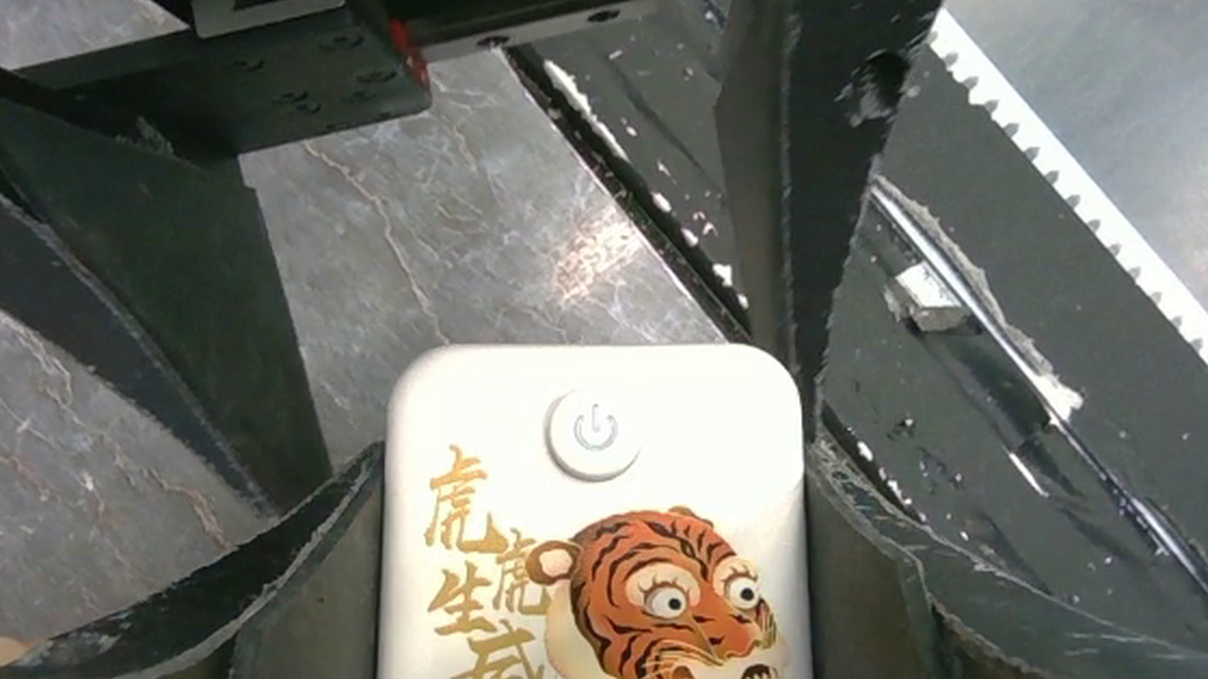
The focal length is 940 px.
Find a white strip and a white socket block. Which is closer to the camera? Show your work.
White strip: at (992, 94), depth ≈ 33.0 cm
White socket block: at (591, 608), depth ≈ 11.9 cm
Compare the depths: 11.9 < 33.0
Closer to the camera: white socket block
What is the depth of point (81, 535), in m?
0.287
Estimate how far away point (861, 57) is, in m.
0.108
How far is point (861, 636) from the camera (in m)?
0.106
